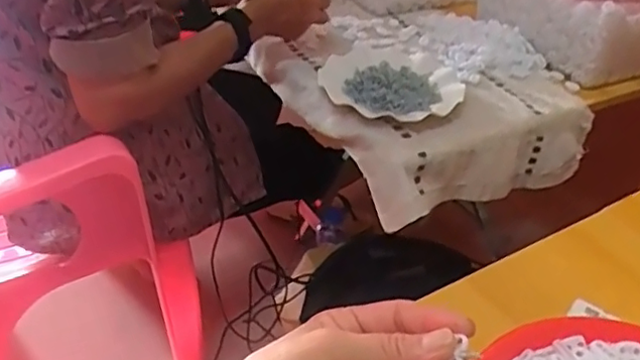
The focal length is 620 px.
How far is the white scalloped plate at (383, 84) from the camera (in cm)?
81.3
